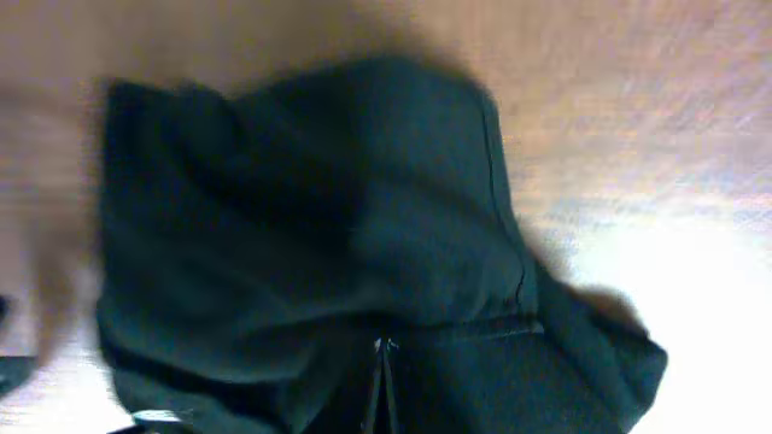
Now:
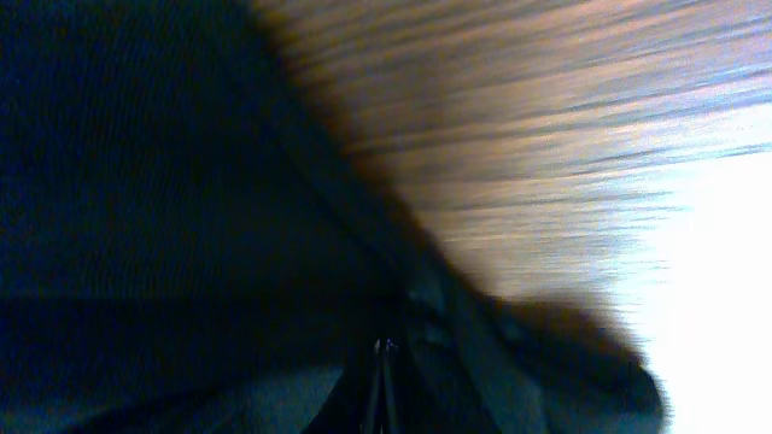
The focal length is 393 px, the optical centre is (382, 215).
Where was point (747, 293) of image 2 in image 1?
[754, 283]
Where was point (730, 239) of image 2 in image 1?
[751, 251]
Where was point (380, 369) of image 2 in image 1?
on the gripper
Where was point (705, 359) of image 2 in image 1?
[726, 324]
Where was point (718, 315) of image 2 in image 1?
[738, 295]
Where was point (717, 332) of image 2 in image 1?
[735, 306]
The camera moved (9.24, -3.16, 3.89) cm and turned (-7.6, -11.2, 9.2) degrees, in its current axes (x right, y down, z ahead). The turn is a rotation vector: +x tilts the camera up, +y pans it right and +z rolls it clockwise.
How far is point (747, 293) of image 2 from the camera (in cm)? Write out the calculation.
In image 1: (754, 283)
Lens distortion: small
Corrected for the turn = (754, 283) rotated by (7.6, 11.2, -9.2) degrees = (937, 159)
Disparity in x = 937 − 747 = 190 px
Pixels from centre = 937 − 382 = 555 px
Depth = (focal length × move right − pixels from centre × move ahead) ÷ disparity = (393 × 9.24 − 555 × 3.89) ÷ 190 = (3631.32 − 2158.95) ÷ 190 = 1472.37 ÷ 190 = 7.7 cm
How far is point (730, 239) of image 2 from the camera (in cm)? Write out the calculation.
In image 1: (751, 251)
Lens distortion: small
Corrected for the turn = (751, 251) rotated by (7.6, 11.2, -9.2) degrees = (931, 119)
Disparity in x = 931 − 730 = 201 px
Pixels from centre = 931 − 382 = 549 px
Depth = (focal length × move right − pixels from centre × move ahead) ÷ disparity = (393 × 9.24 − 549 × 3.89) ÷ 201 = (3631.32 − 2135.61) ÷ 201 = 1495.71 ÷ 201 = 7.4 cm
